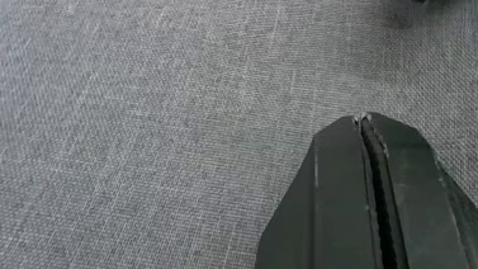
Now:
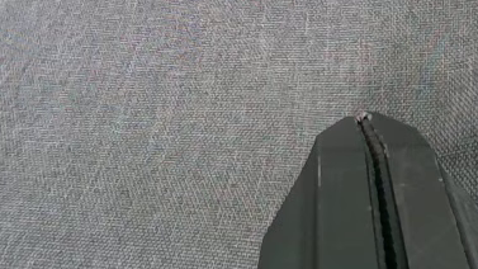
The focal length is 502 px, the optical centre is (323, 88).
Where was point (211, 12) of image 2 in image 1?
[186, 53]
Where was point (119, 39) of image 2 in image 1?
[70, 64]
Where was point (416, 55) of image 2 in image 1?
hidden
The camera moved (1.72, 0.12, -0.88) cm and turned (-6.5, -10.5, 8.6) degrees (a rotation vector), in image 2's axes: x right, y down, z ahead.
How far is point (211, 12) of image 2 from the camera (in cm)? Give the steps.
In image 1: (186, 53)
Lens distortion: small
With the camera's turn undone = (186, 53) rotated by (6.5, 10.5, -8.6) degrees = (272, 11)
Parallax in x = 272 - 211 = 61 px
Pixels from centre = 272 - 323 = -51 px
Depth = (focal length * move right - pixels from centre * move ahead) / parallax = (502 * 1.72 - (-51) * (-0.88)) / 61 = (863.44 - 44.88) / 61 = 818.56 / 61 = 13.4 cm
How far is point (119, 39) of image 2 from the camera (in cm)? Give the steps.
In image 1: (70, 64)
Lens distortion: small
With the camera's turn undone = (70, 64) rotated by (6.5, 10.5, -8.6) degrees = (170, 39)
Parallax in x = 170 - 119 = 51 px
Pixels from centre = 170 - 323 = -153 px
Depth = (focal length * move right - pixels from centre * move ahead) / parallax = (502 * 1.72 - (-153) * (-0.88)) / 51 = (863.44 - 134.64) / 51 = 728.8 / 51 = 14.3 cm
